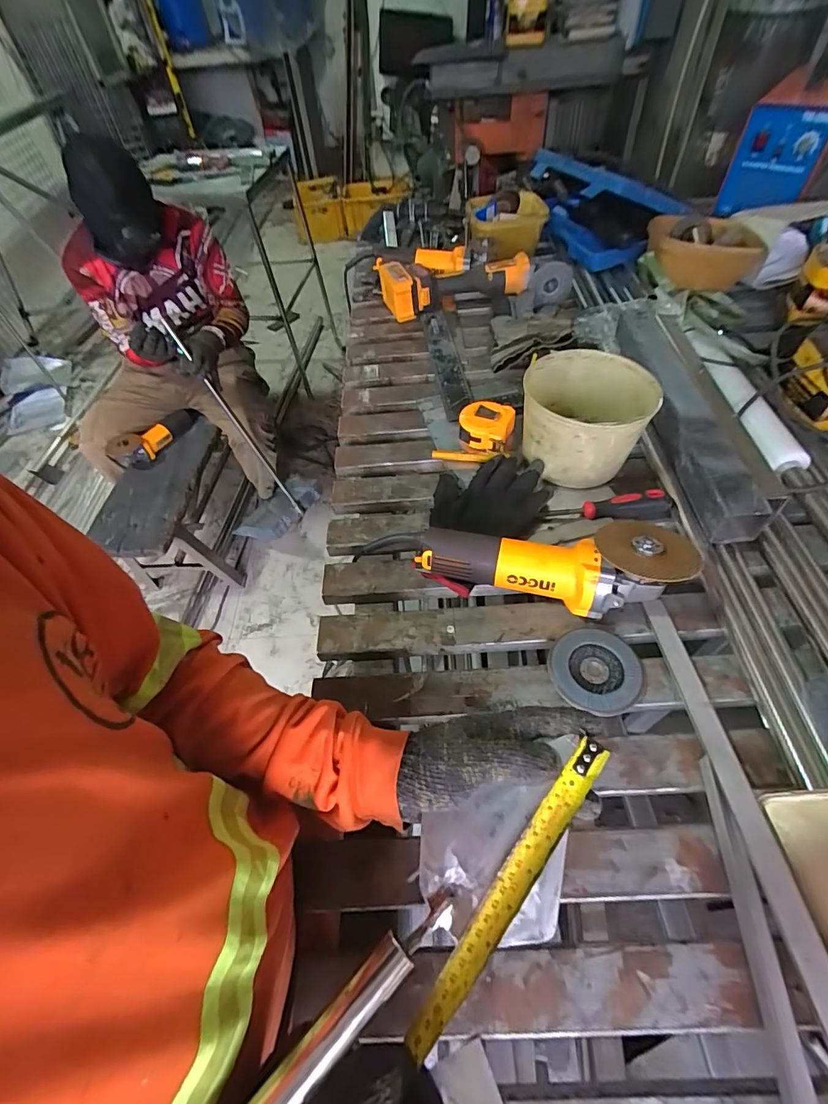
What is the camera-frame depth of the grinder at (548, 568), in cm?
51.7
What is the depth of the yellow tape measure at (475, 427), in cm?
68.1
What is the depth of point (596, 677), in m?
0.467
